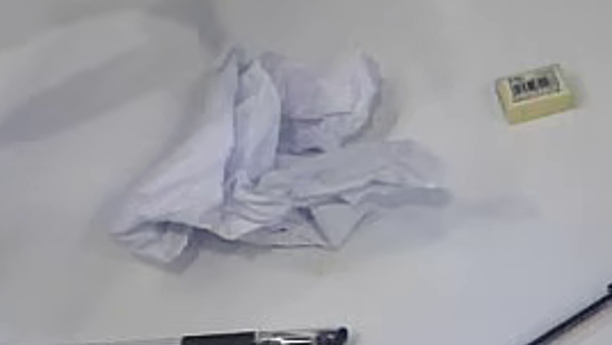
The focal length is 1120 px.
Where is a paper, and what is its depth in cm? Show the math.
Pixel: (275, 167)
Edge pixels: (264, 55), (280, 244)
Size in pixels = √((280 - 264)² + (244 - 55)²) = 190 px
True size ≈ 8.7 cm
Distance from the camera = focal length · true size / size in pixels = 1120 · 8.7 / 190 = 51.3 cm
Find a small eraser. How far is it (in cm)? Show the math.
Pixel: (533, 94)
Edge pixels: (502, 103), (570, 83)
Size in pixels = √((570 - 502)² + (103 - 83)²) = 71 px
True size ≈ 3.4 cm
Distance from the camera = focal length · true size / size in pixels = 1120 · 3.4 / 71 = 53.6 cm
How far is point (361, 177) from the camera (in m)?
0.473
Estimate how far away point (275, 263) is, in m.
0.493
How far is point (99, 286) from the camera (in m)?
0.496
